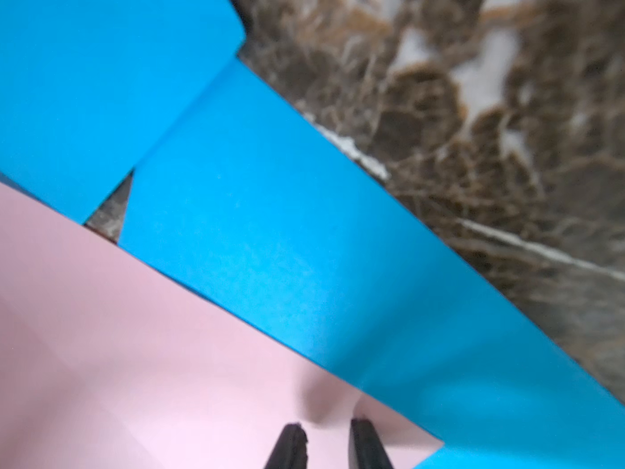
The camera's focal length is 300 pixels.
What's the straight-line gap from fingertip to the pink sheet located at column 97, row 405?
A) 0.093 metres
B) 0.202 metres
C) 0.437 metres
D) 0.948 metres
A)
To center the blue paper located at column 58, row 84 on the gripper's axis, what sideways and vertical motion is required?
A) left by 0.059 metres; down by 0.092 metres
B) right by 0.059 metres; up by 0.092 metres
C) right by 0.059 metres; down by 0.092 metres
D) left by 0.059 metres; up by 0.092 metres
D)
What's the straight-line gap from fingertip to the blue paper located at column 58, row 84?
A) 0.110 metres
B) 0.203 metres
A)
